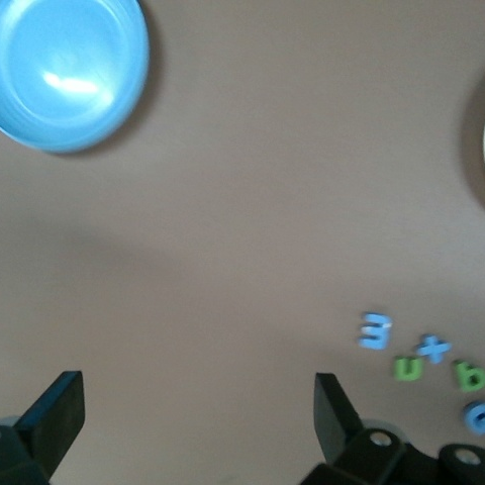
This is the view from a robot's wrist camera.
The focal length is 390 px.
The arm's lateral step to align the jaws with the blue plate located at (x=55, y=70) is 0.17 meters to the left.
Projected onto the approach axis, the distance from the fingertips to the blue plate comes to 0.27 meters.
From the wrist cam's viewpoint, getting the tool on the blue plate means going up.
